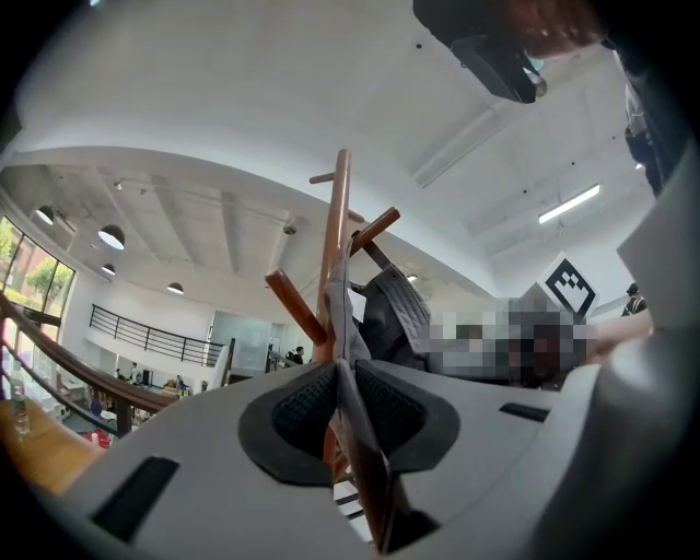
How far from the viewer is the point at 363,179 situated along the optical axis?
1370mm

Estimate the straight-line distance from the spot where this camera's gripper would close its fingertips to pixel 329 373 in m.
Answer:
0.03

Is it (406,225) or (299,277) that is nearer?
(406,225)

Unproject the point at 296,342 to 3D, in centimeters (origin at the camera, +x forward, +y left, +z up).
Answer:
(523.0, 174.2, -209.5)

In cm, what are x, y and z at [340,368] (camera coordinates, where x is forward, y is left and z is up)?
(10.3, 0.5, -5.8)

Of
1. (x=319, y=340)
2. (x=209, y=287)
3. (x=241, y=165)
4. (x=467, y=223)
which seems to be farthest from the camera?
(x=209, y=287)

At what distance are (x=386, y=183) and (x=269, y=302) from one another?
509.8 cm

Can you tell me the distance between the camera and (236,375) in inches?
164.98

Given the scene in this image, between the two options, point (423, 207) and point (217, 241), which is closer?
point (423, 207)

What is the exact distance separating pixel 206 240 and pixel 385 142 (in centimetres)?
428.0

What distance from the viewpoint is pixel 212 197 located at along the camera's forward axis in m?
2.20

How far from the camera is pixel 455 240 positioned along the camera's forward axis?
208.1cm

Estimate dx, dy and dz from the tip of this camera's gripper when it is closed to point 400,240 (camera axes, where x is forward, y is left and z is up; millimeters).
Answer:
(1167, -412, 383)

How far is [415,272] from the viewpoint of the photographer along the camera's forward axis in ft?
11.73

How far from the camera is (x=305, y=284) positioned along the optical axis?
5.17 m

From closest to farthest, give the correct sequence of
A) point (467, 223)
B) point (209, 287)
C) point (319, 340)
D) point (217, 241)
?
point (319, 340)
point (467, 223)
point (217, 241)
point (209, 287)

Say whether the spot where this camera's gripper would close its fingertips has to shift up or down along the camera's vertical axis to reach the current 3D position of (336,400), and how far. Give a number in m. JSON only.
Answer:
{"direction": "down", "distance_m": 0.029}

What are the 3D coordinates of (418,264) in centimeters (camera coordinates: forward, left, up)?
(160.0, -70.8, 17.0)

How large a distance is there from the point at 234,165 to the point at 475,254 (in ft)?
10.94

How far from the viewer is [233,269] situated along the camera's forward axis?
14.546 feet

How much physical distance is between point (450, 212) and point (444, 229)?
0.72 meters

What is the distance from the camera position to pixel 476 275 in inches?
84.17

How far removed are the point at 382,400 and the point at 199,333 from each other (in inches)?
243.91

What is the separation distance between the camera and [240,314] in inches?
181.50

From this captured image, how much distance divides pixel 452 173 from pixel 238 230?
157.76 inches

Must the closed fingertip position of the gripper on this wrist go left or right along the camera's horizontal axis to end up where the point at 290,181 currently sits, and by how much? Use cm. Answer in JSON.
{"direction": "left", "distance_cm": 36.3}
